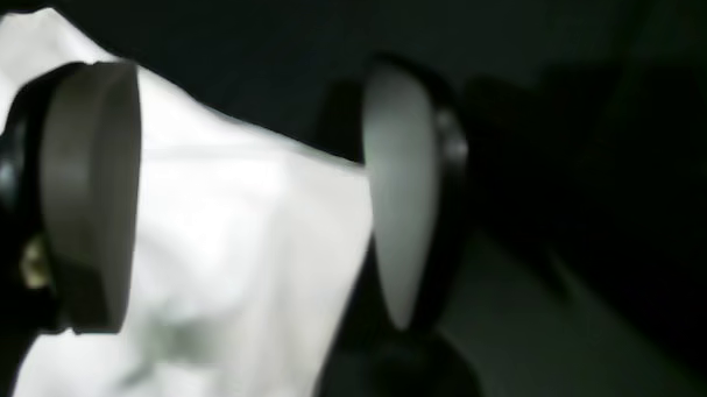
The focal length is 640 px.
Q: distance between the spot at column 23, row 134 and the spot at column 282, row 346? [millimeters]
About 144 millimeters.
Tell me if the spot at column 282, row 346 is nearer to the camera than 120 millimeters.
no
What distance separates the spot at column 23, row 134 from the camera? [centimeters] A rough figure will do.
Estimated at 7 centimeters.
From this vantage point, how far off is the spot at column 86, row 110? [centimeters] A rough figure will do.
Around 8 centimeters.
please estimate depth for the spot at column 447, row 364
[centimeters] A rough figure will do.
It's about 21 centimeters away.
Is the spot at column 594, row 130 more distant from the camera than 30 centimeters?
no
